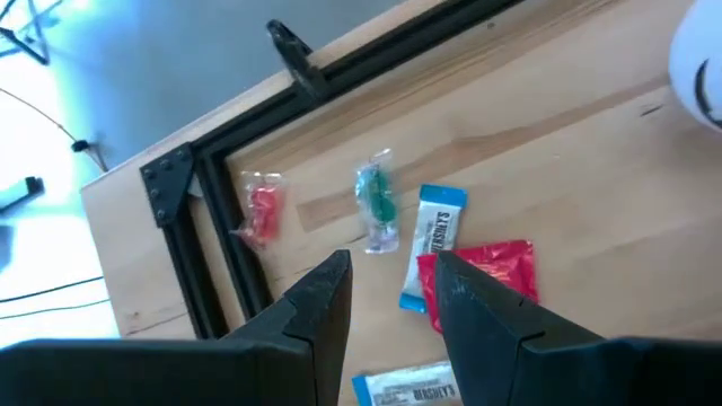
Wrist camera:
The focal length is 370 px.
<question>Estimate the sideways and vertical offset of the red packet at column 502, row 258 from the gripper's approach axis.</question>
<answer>Right by 3.5 in and down by 2.7 in.</answer>
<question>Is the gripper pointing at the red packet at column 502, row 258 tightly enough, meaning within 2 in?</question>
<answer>No.</answer>
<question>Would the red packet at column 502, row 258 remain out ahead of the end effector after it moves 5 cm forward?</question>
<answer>Yes.</answer>
